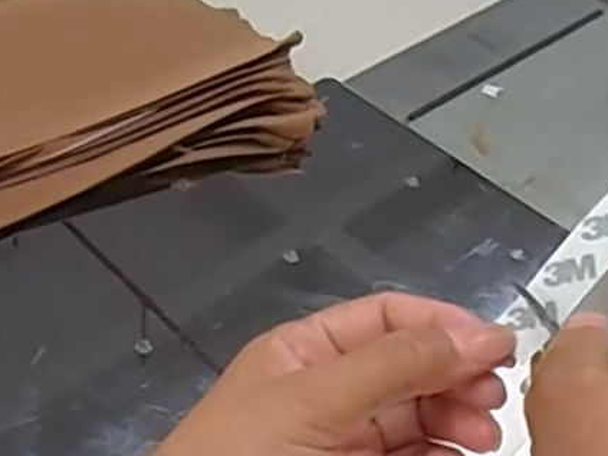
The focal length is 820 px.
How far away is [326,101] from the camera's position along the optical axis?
2.132 feet

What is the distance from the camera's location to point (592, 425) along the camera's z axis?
19.1 centimetres

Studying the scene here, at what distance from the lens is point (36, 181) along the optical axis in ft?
1.720

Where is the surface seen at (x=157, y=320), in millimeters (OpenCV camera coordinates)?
(-86, 54, 472)

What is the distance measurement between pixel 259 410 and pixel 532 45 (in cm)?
60.8

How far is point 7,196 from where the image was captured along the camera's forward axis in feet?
1.676

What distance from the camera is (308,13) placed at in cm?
77.7

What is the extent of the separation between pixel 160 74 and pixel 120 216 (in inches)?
7.10

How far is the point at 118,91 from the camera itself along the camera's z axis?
2.150 feet

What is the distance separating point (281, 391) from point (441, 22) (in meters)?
0.613

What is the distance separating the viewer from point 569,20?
31.73 inches

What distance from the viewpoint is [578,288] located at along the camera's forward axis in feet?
0.805

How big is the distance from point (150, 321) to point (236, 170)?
0.165 metres

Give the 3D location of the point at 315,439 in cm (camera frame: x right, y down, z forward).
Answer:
(0.2, 5.7, 22.5)

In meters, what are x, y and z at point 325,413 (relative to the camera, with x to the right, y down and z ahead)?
(0.005, 0.050, 0.226)

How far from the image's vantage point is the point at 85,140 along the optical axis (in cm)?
55.5
